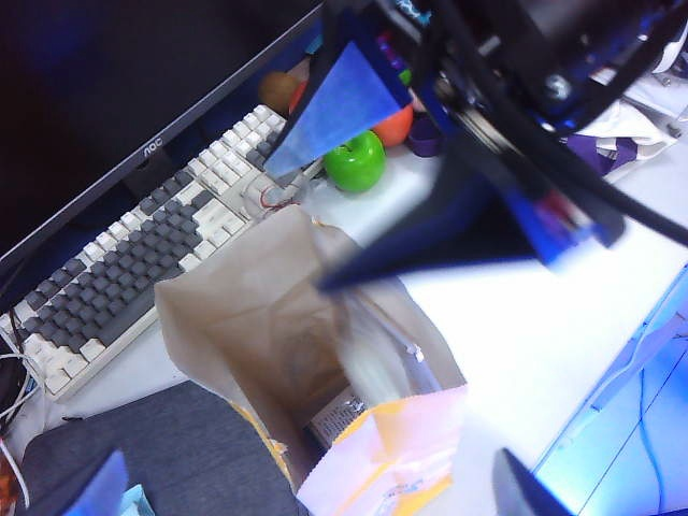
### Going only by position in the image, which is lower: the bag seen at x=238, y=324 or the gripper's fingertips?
the gripper's fingertips

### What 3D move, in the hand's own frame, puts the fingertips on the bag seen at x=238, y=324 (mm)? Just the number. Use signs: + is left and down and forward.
(73, 126, 212)

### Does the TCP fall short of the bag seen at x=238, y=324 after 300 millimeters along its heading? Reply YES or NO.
NO

